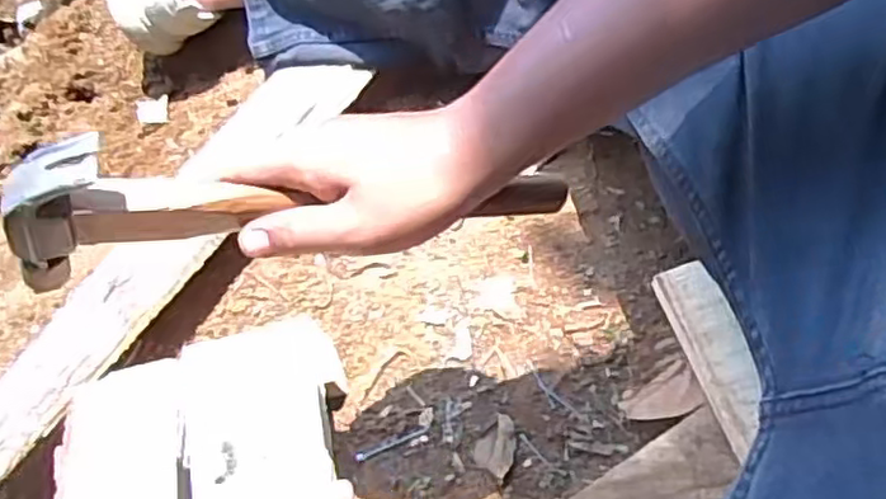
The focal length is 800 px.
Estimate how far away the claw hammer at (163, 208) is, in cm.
40.9
